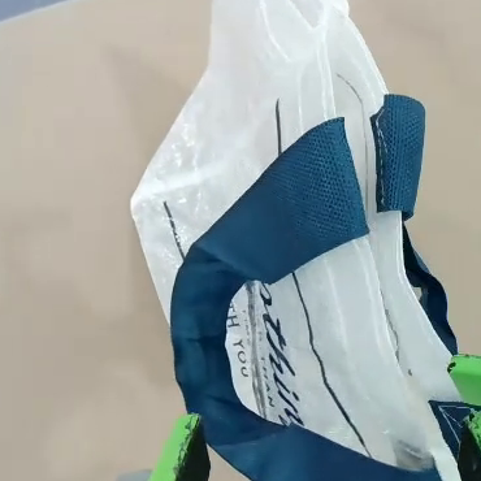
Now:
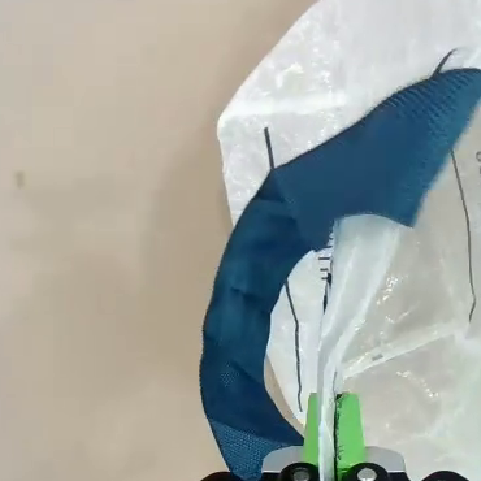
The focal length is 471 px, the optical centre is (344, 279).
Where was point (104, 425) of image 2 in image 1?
[59, 468]
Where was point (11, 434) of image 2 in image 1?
out of view
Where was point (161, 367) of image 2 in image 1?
[105, 413]
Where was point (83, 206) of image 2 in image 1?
[25, 271]
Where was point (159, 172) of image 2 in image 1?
[90, 236]
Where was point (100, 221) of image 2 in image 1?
[41, 284]
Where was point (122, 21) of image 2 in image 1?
[51, 94]
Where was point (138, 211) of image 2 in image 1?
[74, 273]
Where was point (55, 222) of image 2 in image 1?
[1, 287]
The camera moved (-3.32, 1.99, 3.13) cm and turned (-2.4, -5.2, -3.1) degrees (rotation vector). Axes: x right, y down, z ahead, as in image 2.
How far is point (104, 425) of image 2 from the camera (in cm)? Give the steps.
Same point in image 1: (59, 468)
Lens distortion: too large to triangulate
Estimated depth ≈ 32.9 cm
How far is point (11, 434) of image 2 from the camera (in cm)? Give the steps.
Same point in image 1: out of view, so can't triangulate
Estimated depth ≈ 29.8 cm
